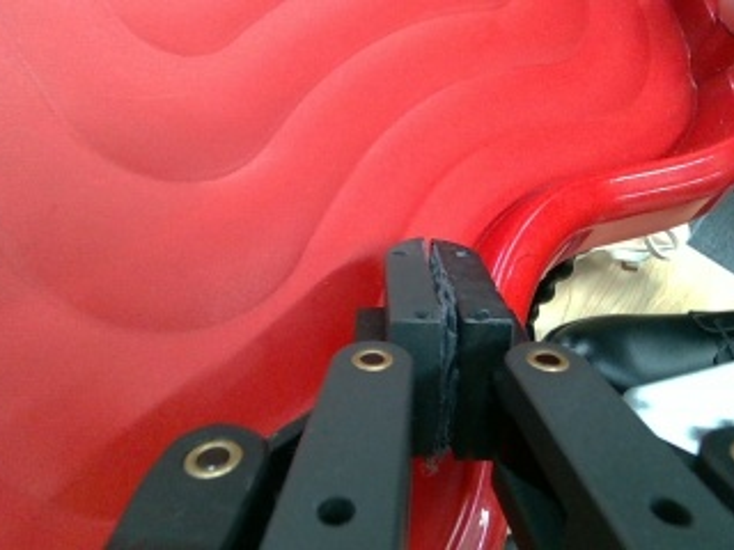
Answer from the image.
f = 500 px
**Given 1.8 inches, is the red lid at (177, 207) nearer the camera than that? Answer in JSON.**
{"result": false}

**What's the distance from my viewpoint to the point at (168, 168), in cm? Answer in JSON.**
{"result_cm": 10.2}

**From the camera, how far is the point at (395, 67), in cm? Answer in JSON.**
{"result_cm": 13.0}

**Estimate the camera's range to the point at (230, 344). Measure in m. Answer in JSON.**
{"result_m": 0.108}

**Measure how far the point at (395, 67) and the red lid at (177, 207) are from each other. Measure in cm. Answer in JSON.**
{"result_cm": 6.7}

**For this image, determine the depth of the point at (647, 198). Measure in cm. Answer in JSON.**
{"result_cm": 13.7}

